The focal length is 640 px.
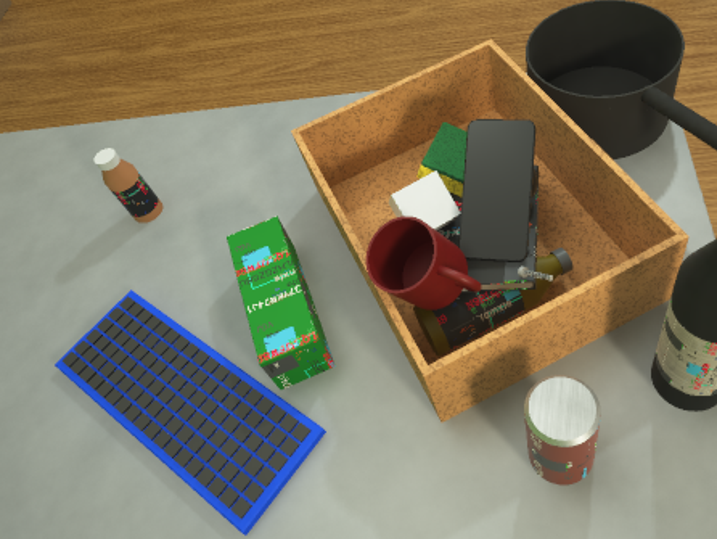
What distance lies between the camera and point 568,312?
632mm

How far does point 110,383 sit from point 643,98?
739 millimetres

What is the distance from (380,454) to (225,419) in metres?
0.185

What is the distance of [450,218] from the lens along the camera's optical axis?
73.4cm

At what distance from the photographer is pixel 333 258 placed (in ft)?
2.841

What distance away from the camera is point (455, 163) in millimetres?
806

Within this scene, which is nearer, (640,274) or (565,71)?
(640,274)

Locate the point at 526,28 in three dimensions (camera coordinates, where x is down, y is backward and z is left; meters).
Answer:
(-0.816, -2.113, -0.567)

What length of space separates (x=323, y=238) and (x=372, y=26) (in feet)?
5.443

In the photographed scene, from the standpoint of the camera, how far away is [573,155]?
764mm

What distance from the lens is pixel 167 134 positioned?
1.098 m

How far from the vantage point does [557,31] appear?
0.887 m

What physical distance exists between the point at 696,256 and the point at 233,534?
1.738 ft

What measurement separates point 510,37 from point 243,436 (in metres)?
1.791

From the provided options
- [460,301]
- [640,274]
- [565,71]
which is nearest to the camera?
[640,274]

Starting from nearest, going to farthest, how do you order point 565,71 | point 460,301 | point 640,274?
point 640,274 < point 460,301 < point 565,71

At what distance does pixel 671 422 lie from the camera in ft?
2.097

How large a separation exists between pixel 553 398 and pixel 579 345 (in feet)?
0.530

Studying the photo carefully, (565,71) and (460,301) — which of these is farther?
(565,71)

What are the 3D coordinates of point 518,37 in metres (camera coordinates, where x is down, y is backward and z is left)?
(-0.775, -2.095, -0.534)

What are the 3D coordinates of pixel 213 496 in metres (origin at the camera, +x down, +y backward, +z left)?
(0.240, -0.708, 0.153)

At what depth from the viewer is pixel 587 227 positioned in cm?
79.0
